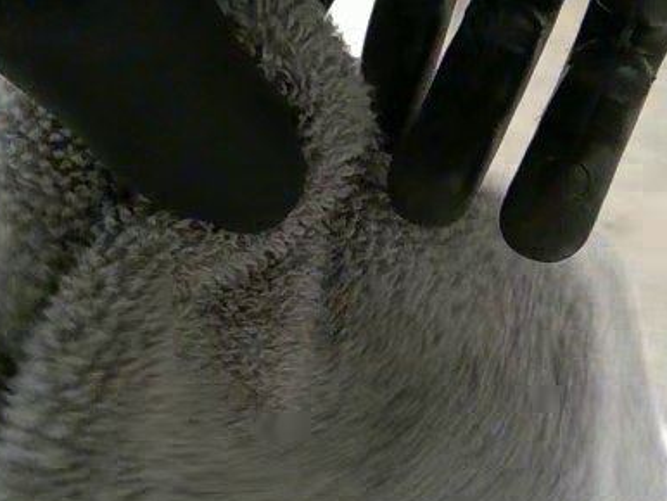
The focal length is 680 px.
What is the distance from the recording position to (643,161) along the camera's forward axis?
0.639 m

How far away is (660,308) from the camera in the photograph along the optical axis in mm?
602

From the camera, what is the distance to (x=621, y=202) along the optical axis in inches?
25.48

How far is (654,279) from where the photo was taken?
61.1 centimetres
